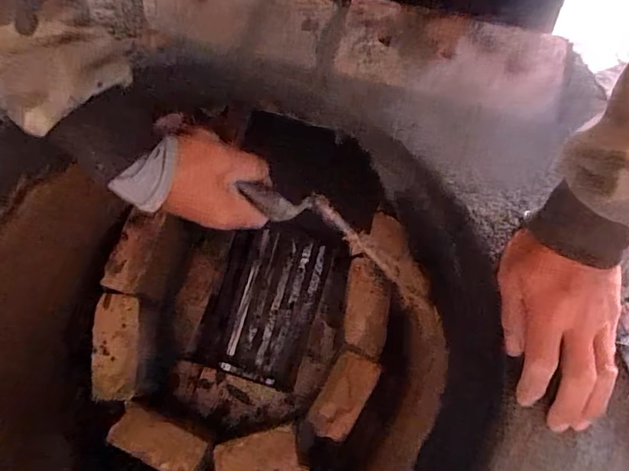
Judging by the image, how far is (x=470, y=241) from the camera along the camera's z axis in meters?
0.431

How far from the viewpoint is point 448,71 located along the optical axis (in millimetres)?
490

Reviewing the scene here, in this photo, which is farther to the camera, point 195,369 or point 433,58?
point 195,369

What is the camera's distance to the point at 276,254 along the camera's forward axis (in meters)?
0.795

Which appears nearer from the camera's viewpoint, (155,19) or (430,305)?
(430,305)

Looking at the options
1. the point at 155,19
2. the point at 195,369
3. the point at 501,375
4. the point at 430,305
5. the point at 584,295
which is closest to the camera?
the point at 584,295

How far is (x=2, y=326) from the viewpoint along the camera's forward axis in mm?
545

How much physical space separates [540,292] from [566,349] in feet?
0.155

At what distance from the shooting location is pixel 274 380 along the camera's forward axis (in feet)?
2.466

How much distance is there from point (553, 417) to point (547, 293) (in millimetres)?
101

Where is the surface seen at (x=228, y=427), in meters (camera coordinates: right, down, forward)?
(-0.126, 0.282, 0.687)

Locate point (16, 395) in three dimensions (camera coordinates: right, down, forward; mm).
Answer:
(-360, 193, 566)

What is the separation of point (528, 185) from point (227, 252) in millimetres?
487

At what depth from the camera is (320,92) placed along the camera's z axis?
483mm

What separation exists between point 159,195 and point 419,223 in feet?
0.812

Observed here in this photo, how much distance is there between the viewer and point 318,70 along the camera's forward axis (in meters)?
0.487

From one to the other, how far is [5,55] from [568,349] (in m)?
0.459

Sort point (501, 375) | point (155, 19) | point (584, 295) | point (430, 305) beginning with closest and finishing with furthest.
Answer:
point (584, 295), point (501, 375), point (430, 305), point (155, 19)

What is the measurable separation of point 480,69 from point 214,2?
0.301 meters

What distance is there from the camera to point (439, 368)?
46.3 cm

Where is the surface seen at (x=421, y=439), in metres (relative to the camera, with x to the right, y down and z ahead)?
(0.101, 0.193, 0.443)

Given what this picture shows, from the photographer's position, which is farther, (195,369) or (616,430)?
(195,369)

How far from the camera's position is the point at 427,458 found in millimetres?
419
